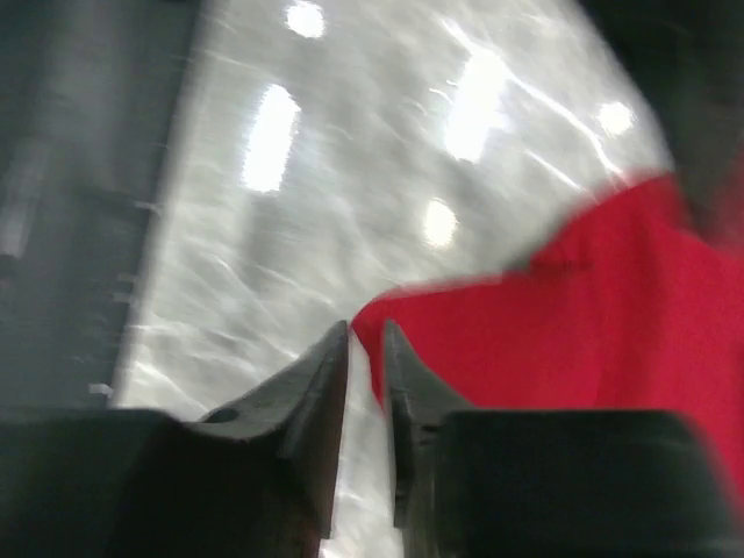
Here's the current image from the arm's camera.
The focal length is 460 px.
**Question:** The gripper must shift which way to line up with the red cloth at (623, 316), left or right?
**Answer:** Right.

**Question:** What's the along-axis gap between the gripper tips and the red cloth at (623, 316)?
**Answer:** 72 mm.

